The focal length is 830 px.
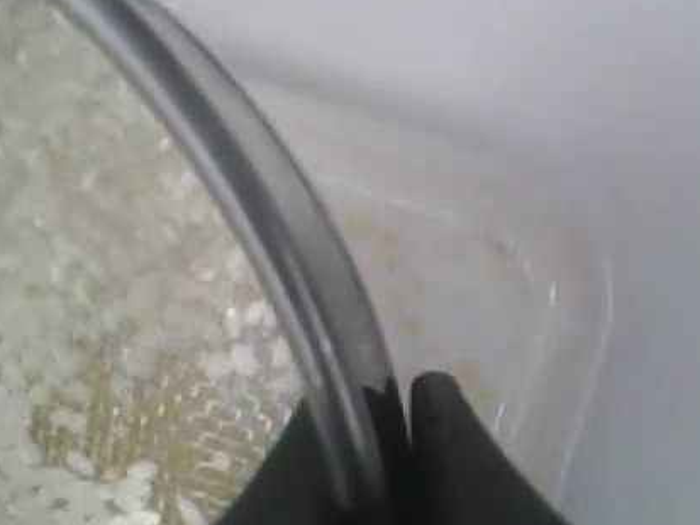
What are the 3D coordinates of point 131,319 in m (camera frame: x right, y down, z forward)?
(-0.035, 0.009, 0.137)

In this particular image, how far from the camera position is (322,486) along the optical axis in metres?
0.092

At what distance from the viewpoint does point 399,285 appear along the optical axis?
0.201 metres

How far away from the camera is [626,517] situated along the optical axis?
0.624 ft

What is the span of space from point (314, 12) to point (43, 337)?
0.111m

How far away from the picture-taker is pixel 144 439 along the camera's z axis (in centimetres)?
13.8

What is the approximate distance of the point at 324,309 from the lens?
8.7cm

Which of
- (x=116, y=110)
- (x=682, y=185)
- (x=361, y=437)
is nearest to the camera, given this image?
(x=361, y=437)

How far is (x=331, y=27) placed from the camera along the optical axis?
0.684 feet

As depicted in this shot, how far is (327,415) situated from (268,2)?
0.486 ft

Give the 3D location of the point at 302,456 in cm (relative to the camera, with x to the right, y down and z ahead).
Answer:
(-0.5, 2.3, 9.8)

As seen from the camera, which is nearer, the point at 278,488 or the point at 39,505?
the point at 278,488

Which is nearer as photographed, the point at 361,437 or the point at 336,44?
the point at 361,437

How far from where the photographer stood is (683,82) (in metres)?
0.194

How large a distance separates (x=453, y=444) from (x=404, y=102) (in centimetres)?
12.1

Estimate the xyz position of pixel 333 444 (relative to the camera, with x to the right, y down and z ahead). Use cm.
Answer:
(-0.2, 2.0, 9.1)

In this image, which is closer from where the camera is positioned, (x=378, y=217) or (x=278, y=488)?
(x=278, y=488)

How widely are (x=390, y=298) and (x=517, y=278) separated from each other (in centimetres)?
3.1

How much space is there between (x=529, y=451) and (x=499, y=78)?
3.49 inches

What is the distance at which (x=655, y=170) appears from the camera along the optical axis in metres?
0.194

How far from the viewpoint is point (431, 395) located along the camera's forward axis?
0.382ft

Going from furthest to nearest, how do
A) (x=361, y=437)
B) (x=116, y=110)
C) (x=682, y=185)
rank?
(x=682, y=185), (x=116, y=110), (x=361, y=437)

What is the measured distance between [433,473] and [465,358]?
4.10 inches
